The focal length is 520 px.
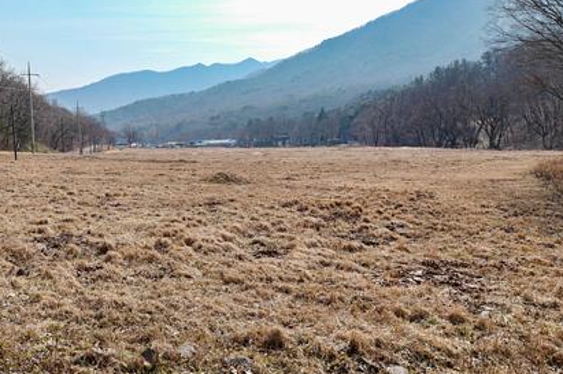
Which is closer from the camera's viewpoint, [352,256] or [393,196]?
[352,256]

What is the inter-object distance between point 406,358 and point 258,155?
6898cm

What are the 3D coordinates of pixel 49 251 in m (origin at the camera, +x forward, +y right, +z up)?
(10.44, -4.77, -1.33)

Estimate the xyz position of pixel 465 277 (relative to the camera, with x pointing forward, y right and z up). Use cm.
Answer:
(1048, 358, -178)

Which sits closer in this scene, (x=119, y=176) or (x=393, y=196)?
(x=393, y=196)

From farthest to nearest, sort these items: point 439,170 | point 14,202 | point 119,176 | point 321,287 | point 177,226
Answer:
point 439,170
point 119,176
point 14,202
point 177,226
point 321,287

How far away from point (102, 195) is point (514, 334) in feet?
53.5

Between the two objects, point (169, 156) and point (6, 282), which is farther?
point (169, 156)

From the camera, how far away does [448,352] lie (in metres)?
6.64

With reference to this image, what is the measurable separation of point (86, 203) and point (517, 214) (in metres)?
14.9

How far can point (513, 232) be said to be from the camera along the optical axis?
1542cm

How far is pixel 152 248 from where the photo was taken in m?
11.2

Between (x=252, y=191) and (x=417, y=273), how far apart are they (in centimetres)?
1374

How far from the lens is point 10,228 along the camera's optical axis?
12.1m

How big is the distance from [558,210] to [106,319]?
17.8 meters

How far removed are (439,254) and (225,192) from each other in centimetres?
1190

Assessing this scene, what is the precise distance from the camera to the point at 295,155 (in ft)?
236

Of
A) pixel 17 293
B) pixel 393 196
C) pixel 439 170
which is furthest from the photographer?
pixel 439 170

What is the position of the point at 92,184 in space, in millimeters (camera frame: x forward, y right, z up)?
(24790, -9174, 133)

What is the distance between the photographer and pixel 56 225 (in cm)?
1278

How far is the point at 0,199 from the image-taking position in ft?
56.9

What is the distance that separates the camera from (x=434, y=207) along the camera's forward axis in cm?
1928

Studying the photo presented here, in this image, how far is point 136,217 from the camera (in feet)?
50.1
